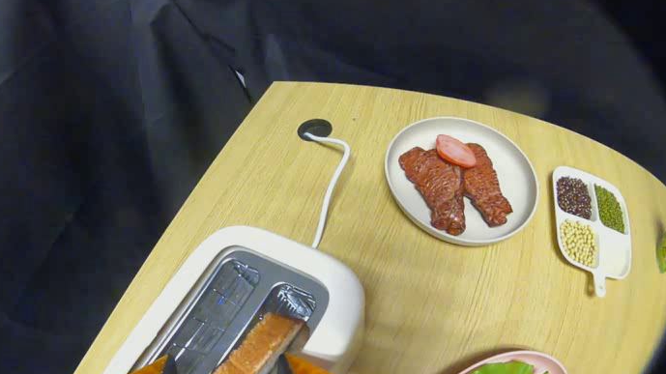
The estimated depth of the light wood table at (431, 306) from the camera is 311 millimeters.
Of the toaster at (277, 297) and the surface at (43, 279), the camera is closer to the toaster at (277, 297).
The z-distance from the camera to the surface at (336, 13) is 622 millimeters.
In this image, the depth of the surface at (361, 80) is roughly 782 millimeters.
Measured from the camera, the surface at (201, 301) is 176 millimeters away.
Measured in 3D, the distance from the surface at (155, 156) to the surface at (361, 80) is 615 millimeters.
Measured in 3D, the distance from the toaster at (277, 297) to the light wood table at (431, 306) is 212 millimeters.
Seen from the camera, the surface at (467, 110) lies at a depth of 508 millimeters.
